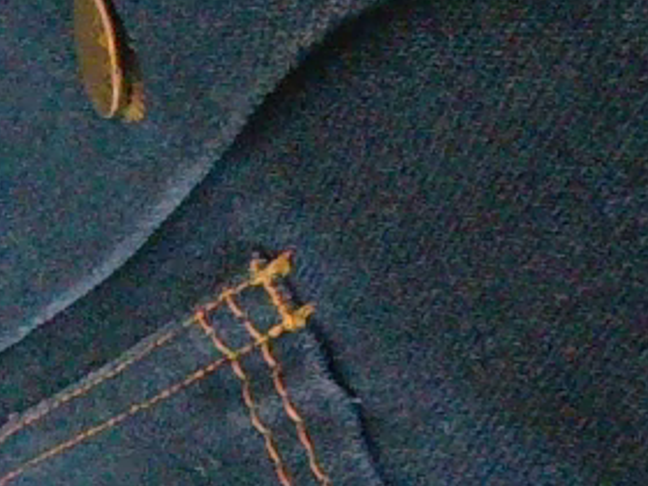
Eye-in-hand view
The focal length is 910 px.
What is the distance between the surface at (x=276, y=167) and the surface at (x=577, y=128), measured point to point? 4.1 centimeters
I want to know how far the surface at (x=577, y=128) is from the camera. 9.2 centimeters
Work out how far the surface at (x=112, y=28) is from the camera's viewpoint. 12.7 centimeters
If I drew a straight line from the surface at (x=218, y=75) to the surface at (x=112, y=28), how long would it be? 2.0 centimeters
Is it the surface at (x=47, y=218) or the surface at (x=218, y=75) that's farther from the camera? The surface at (x=47, y=218)
